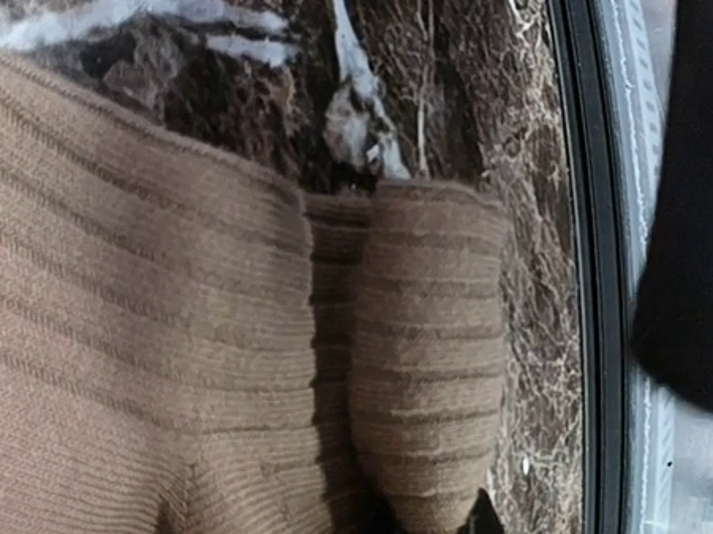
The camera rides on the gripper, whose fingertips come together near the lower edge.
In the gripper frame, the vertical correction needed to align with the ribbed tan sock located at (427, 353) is 4cm up.
